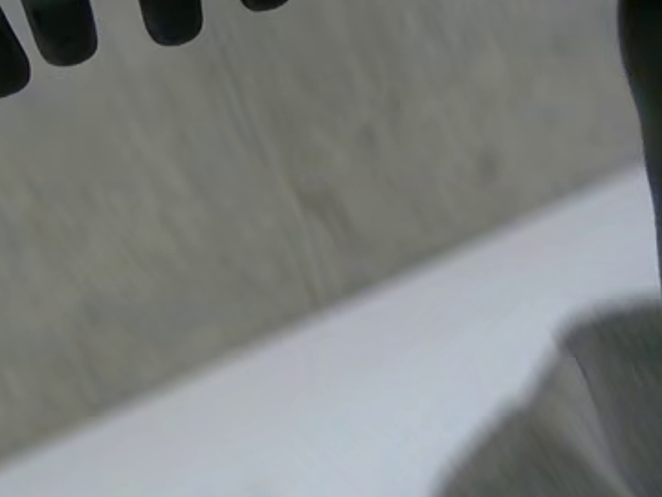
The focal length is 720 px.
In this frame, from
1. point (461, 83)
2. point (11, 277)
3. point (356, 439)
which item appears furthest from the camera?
point (461, 83)

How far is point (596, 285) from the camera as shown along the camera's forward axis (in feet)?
1.84

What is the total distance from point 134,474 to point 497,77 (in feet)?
1.68

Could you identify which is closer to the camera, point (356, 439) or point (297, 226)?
point (356, 439)

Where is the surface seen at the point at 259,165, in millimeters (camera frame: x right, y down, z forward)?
(-67, -76, 669)

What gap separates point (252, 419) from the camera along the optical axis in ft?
1.74

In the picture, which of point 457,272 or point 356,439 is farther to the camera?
point 457,272

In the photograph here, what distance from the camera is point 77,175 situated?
0.61 metres

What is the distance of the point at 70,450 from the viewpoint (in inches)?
22.99

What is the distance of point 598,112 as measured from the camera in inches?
31.11

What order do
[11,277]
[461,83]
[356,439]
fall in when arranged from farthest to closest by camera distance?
[461,83] → [11,277] → [356,439]

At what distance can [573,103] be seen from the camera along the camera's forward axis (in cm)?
77.6

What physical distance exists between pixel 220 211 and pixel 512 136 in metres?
0.31

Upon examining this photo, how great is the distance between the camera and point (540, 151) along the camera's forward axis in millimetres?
773

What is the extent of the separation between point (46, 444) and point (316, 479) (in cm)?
30.0

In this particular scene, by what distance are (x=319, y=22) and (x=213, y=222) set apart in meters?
0.21

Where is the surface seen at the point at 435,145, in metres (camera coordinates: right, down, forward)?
(0.102, -0.101, 0.729)

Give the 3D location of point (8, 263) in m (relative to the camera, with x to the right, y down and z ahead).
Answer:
(-0.280, 0.013, 0.605)

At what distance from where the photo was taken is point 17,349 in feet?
2.03

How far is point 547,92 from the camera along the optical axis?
2.504ft

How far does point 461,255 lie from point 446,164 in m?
0.10

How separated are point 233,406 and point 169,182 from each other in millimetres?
213

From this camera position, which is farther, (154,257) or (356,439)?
(154,257)
